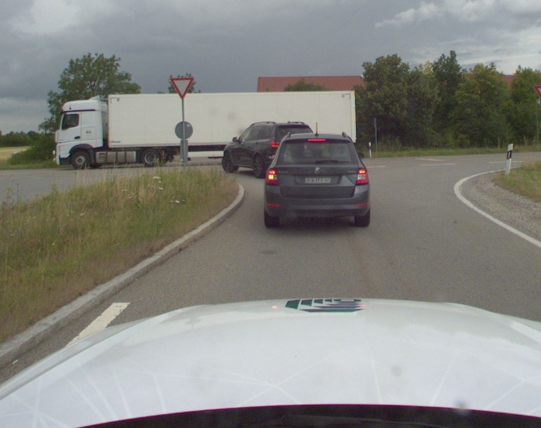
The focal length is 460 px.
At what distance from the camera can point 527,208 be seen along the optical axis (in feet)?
27.2

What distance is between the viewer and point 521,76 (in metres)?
43.4

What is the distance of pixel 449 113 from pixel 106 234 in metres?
38.6

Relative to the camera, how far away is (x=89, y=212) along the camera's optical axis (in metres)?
8.39

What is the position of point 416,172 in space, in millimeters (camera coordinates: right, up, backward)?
(5044, 1401, -15525)

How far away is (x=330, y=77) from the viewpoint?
64.6 meters

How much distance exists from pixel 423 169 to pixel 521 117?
2610 centimetres

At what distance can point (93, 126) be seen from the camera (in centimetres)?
2574

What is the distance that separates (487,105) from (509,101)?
420cm

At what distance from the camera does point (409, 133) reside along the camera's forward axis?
138ft

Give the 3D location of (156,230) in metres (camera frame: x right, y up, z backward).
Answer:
(-1.47, -0.18, -6.44)

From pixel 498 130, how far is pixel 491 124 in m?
0.94

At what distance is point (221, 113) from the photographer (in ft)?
84.1

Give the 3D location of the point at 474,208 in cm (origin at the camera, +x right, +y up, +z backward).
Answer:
(391, 9, -859)

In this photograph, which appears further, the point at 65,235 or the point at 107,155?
the point at 107,155

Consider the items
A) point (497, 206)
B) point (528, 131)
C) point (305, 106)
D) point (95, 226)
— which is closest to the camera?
point (95, 226)

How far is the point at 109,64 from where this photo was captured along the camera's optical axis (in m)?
37.6

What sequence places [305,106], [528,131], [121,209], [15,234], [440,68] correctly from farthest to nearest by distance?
[440,68] > [528,131] > [305,106] > [121,209] > [15,234]

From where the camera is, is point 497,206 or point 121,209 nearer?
point 121,209

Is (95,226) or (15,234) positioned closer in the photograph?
(15,234)

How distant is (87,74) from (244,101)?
16674mm

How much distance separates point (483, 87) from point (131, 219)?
124ft

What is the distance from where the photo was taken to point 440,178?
42.9 ft
